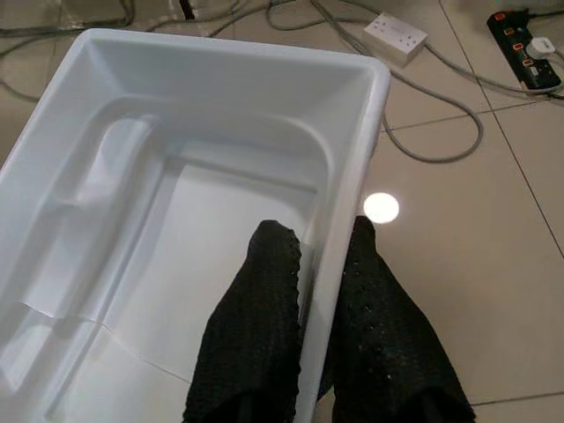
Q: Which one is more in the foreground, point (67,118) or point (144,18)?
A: point (67,118)
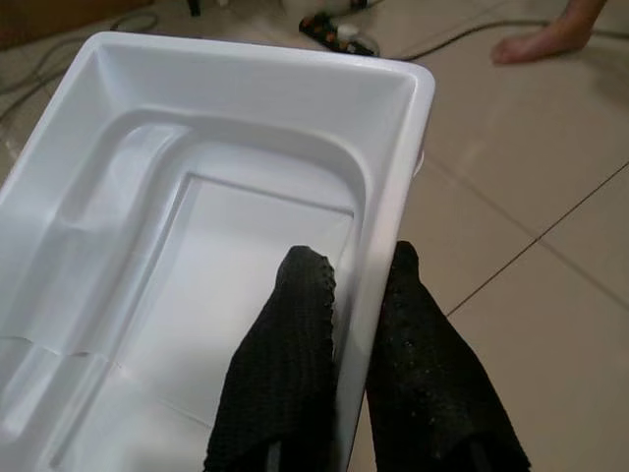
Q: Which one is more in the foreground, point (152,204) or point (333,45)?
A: point (152,204)
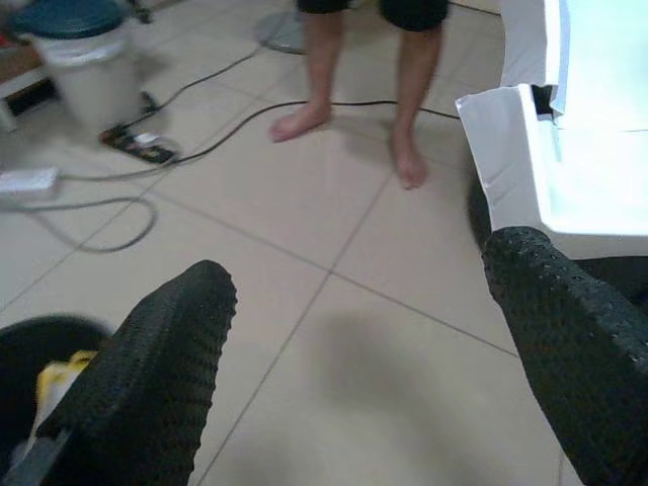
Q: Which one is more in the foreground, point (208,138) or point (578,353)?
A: point (578,353)
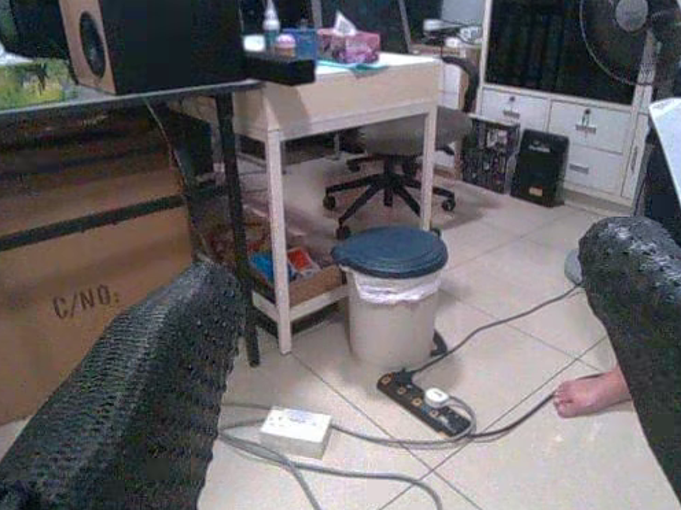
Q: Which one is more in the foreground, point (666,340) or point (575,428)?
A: point (666,340)
